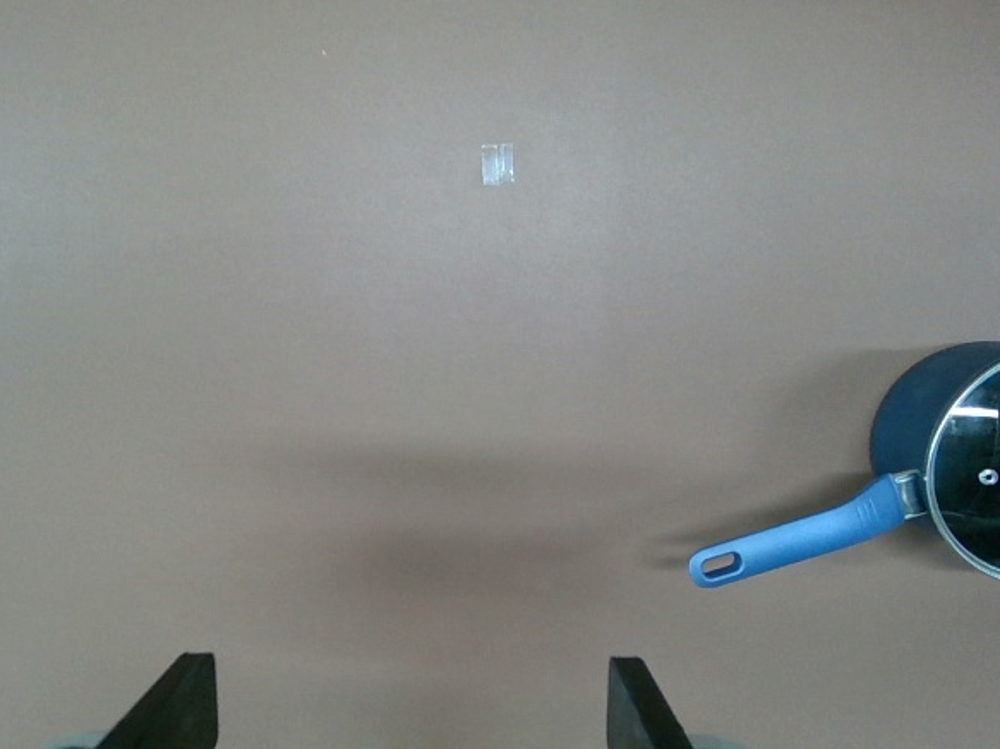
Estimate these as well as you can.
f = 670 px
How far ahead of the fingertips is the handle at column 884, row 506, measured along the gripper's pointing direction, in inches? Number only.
11.6
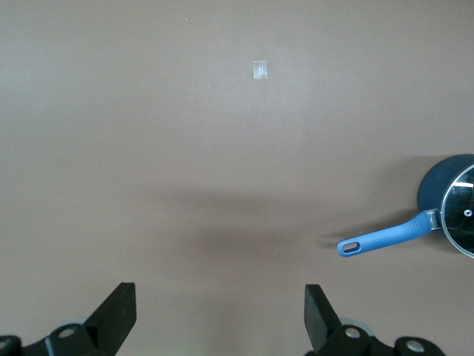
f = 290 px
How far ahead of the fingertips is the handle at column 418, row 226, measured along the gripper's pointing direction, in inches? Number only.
11.4
